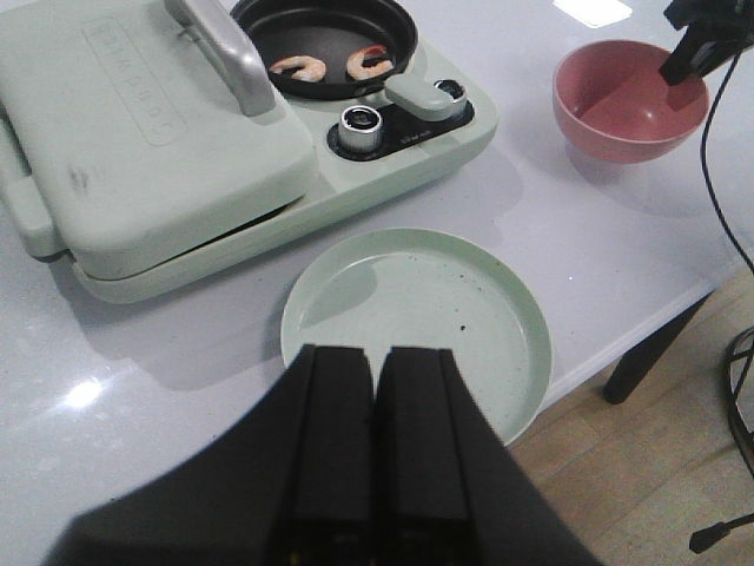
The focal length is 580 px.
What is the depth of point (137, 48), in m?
0.415
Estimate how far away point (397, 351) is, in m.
0.110
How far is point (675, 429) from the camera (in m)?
1.263
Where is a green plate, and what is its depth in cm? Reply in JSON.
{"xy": [383, 289], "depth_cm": 43.2}
